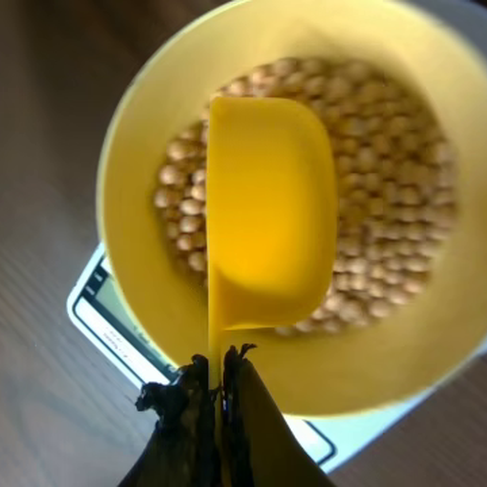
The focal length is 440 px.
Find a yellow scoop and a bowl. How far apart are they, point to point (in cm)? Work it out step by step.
Yellow scoop: at (271, 173), depth: about 10.2 cm
Bowl: at (332, 374), depth: about 14.1 cm
Gap across the image: about 6.4 cm
Depth gap = 14.1 - 10.2 = 3.9 cm
Straight-line distance = sqrt(gap across the image^2 + depth gap^2) = sqrt(6.4^2 + 3.9^2) = 7.5 cm
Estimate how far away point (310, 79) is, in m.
0.148
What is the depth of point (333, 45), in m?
0.134
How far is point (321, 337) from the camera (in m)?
0.159
